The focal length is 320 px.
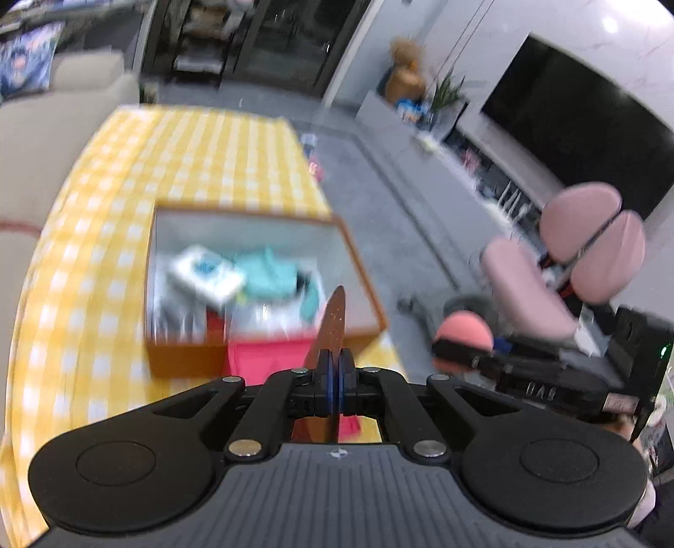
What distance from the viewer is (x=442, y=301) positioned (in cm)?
119.2

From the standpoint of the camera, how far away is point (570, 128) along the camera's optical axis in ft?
3.798

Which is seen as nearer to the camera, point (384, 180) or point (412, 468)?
point (412, 468)

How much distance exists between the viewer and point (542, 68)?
3.884 feet

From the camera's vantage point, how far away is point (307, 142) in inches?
46.33

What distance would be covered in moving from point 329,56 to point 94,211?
2600mm

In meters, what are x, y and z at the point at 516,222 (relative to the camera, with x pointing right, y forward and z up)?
(1.003, 1.547, 0.330)

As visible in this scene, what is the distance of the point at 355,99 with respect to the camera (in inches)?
101.48

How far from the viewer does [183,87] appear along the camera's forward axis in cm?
181.6

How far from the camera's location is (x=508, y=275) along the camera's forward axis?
2.936ft

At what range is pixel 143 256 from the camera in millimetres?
432

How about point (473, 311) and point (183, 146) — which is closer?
point (183, 146)

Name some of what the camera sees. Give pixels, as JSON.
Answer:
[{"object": "brown sheet", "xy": [331, 326]}]

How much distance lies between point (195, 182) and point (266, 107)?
1.770 metres

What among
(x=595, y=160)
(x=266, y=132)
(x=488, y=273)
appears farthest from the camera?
(x=595, y=160)

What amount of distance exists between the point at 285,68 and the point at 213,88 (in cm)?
71.8

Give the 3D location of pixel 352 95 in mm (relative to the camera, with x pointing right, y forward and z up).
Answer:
(139, 2539, 1707)

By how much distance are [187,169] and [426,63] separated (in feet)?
7.688
